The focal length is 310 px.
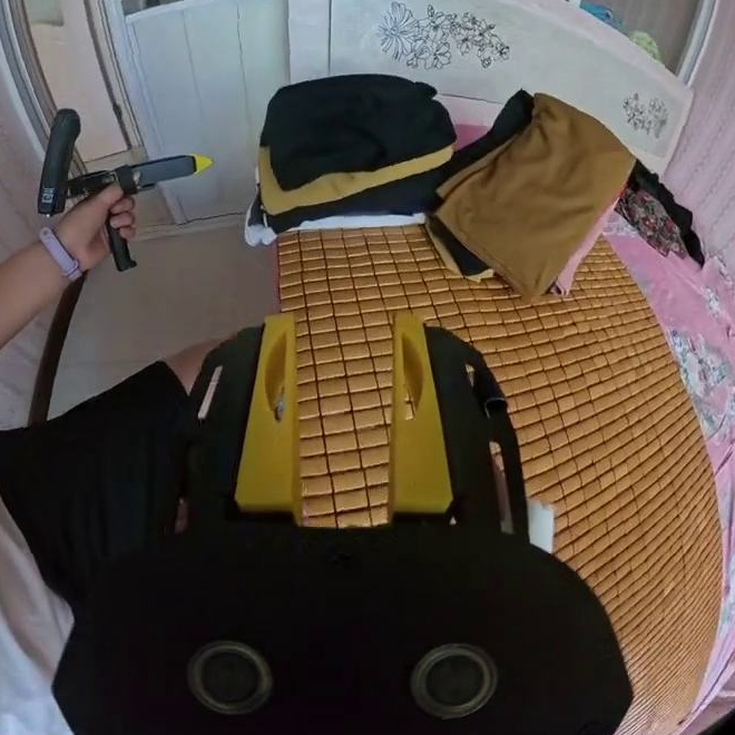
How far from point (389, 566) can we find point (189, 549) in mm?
36

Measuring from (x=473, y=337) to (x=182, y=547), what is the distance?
50.7 cm

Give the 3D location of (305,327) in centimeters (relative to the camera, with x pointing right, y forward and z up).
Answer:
(-9.0, 45.2, 5.6)

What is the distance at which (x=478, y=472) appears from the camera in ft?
0.228

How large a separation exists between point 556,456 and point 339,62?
3.211 ft

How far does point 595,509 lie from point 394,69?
105.2cm

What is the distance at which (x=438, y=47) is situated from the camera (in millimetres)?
526

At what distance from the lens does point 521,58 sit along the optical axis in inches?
21.85

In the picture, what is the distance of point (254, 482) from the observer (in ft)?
0.215

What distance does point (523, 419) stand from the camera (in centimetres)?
46.2

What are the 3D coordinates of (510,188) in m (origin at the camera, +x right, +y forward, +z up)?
(0.228, 0.405, 0.263)

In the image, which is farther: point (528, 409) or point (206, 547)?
point (528, 409)

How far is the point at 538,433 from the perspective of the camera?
1.494 feet

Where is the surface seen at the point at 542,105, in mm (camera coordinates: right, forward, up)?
(305, 352, 409)

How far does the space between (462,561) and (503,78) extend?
1.094 metres

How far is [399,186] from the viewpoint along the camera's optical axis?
44.5 centimetres

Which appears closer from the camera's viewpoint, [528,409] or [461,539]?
[461,539]

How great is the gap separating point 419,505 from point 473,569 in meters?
0.019

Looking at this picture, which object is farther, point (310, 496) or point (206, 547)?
point (310, 496)

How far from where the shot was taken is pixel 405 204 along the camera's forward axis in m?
0.475

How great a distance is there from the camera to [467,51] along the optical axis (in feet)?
1.765
